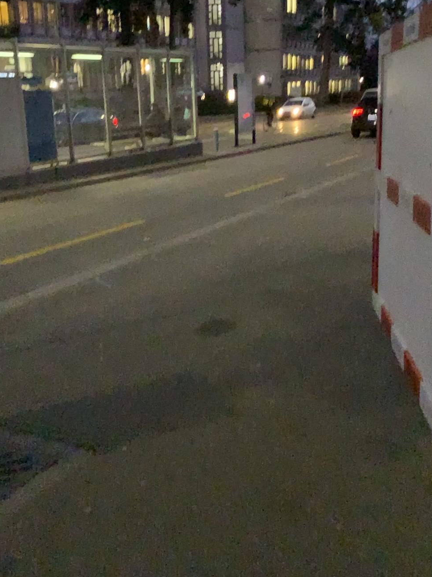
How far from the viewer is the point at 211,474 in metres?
3.31

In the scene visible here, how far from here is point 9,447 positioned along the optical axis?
3.67m

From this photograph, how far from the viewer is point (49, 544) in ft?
9.35

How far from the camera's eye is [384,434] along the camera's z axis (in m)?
3.61

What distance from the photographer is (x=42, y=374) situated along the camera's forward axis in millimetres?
4559

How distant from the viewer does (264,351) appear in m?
4.83

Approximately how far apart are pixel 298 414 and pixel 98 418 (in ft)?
3.61

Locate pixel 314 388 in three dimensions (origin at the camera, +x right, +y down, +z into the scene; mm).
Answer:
(587, 590, 4222)

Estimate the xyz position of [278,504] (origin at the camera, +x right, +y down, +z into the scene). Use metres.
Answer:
(0.27, 0.92, 3.05)

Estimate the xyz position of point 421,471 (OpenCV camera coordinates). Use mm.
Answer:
(933, 829, 3250)

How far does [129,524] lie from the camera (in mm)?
2959

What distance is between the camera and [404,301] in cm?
428

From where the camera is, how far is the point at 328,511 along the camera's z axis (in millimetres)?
2982
